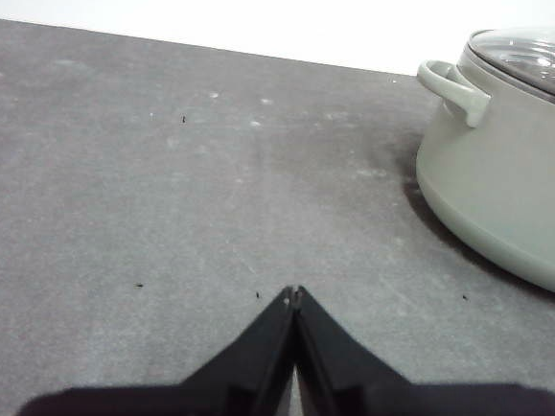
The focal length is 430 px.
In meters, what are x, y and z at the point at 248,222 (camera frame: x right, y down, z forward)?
(-0.022, 0.011, 0.336)

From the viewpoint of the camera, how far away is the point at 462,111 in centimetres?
31.3

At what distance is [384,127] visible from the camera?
1.767 ft

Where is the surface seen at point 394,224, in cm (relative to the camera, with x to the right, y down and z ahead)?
(9.9, 1.4, 36.4)

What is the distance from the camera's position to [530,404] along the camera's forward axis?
5.2cm

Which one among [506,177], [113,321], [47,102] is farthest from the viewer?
[47,102]

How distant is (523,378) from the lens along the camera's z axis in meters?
0.251

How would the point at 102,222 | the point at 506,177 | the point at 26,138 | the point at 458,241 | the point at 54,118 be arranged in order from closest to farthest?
the point at 506,177
the point at 102,222
the point at 458,241
the point at 26,138
the point at 54,118

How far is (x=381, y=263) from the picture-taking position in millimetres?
320

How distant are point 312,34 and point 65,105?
1.343 ft

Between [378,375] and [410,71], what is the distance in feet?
2.467

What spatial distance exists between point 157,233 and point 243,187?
9.3 centimetres

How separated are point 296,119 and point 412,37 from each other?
334mm

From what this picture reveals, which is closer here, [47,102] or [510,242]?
[510,242]

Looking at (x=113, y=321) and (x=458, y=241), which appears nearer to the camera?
(x=113, y=321)

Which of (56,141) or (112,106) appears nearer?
(56,141)

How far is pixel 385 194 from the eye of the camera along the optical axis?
15.92 inches

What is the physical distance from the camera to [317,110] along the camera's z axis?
550mm

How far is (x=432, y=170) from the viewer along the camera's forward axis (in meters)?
0.353

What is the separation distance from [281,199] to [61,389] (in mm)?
213

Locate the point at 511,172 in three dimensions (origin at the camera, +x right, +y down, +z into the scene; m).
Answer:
(0.155, -0.024, 0.285)

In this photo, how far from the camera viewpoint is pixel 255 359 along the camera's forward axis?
87 mm

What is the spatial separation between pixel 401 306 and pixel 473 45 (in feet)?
0.684
